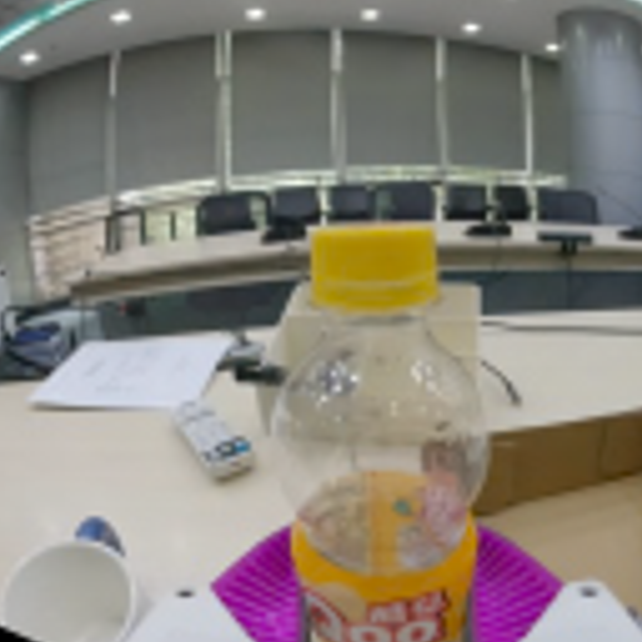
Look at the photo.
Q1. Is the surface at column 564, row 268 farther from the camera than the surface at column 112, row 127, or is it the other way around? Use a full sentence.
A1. Comparing the surface at column 564, row 268 with the surface at column 112, row 127, the object at greater depth is the surface at column 112, row 127.

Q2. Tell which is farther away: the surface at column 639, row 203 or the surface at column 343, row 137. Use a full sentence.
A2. Between the surface at column 639, row 203 and the surface at column 343, row 137, the object deeper in the scene is the surface at column 343, row 137.

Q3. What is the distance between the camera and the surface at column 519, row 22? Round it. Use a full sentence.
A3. The depth of the surface at column 519, row 22 is 3.7 meters.

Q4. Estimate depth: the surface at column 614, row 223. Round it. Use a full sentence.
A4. From where the picture was taken, the surface at column 614, row 223 is about 3.5 meters away.

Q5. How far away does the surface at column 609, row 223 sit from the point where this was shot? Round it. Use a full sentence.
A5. The z-distance from the camera to the surface at column 609, row 223 is 3.5 meters.

